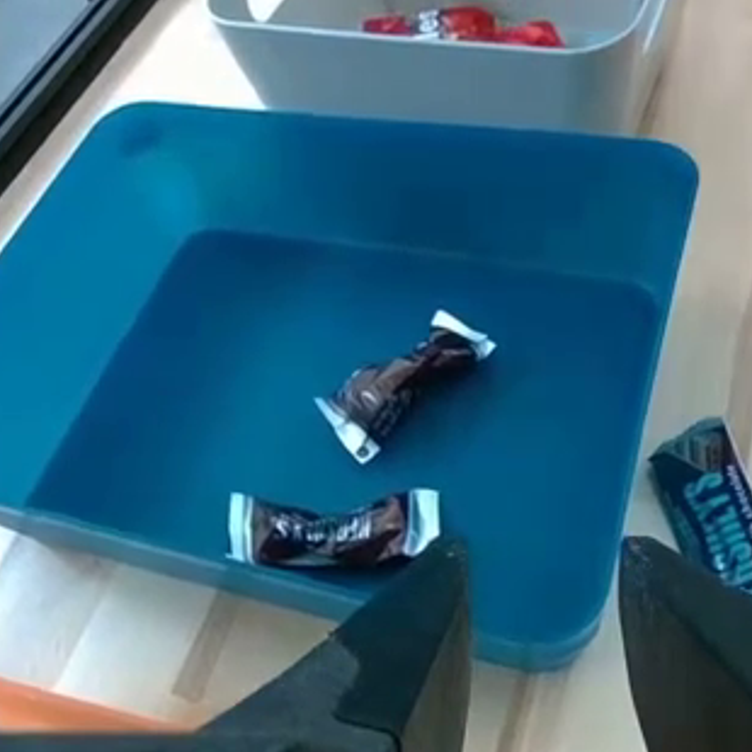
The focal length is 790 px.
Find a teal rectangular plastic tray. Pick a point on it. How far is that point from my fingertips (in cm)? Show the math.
Where the fingertips would meet: pixel (547, 570), depth ≈ 11.0 cm
Teal rectangular plastic tray: pixel (243, 246), depth ≈ 37.7 cm
Forward = object depth - fingertip depth = 37.7 - 11.0 = 26.7 cm
Right of the fingertips ≈ -12.1 cm
Down from the fingertips ≈ -10.9 cm
Total distance = √(forward² + right² + down²) = √(26.7² + (-12.1)² + (-10.9)²) = 31.3 cm
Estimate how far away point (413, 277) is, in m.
0.35
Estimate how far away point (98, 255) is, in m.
0.34
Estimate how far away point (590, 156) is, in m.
0.29
